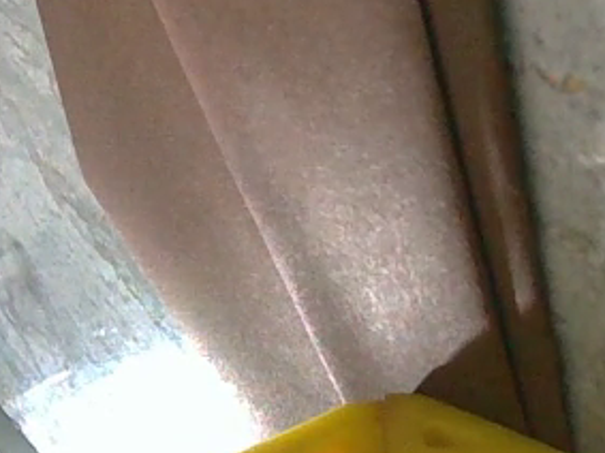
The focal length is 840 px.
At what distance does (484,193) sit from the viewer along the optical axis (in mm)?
70

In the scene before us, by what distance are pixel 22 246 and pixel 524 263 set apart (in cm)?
15.0

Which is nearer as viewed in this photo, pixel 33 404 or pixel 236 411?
pixel 236 411

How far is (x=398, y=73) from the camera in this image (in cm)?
7.1

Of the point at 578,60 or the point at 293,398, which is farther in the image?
the point at 293,398

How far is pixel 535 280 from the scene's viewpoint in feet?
0.23

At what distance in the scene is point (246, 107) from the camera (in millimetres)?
93

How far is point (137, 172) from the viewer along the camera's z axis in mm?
128

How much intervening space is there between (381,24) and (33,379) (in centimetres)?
19.4

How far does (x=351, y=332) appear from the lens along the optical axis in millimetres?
94

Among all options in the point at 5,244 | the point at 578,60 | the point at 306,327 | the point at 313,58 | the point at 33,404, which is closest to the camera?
the point at 578,60

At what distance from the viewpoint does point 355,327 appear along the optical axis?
0.09 metres

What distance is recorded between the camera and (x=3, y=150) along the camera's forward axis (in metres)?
0.18

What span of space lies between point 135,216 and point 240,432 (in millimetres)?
38

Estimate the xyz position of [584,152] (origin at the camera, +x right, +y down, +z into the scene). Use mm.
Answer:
(21, -6, 62)

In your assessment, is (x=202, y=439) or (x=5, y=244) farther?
(x=5, y=244)

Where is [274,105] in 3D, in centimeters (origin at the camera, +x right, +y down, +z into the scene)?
(-0.3, -1.3, 8.8)

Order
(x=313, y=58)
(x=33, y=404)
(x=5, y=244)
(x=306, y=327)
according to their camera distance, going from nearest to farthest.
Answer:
(x=313, y=58) → (x=306, y=327) → (x=5, y=244) → (x=33, y=404)

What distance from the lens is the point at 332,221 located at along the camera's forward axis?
8.8 cm

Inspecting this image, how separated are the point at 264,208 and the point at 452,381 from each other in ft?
0.10

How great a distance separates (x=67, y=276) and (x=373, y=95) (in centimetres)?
11.8

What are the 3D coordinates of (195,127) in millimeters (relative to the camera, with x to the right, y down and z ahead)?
(-13, -13, 107)

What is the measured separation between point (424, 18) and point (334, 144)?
0.02 meters
